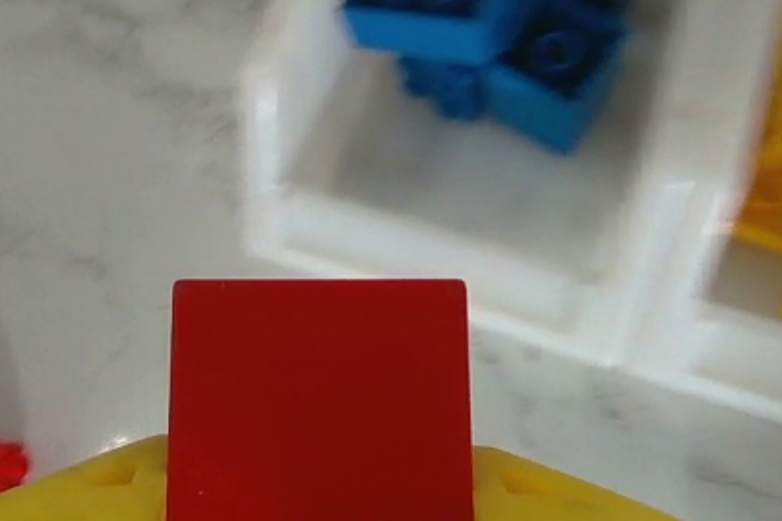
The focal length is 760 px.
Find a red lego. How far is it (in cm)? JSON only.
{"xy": [322, 506], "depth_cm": 7.4}
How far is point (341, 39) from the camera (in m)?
0.253
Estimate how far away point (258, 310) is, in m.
0.080
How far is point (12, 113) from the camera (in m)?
0.332
